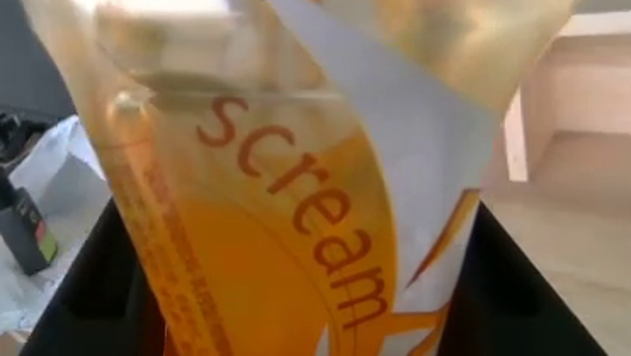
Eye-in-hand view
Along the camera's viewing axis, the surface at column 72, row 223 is 74.0 cm out.
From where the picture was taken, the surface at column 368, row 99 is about 6.3 cm away.
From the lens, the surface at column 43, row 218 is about 68.0 cm away.
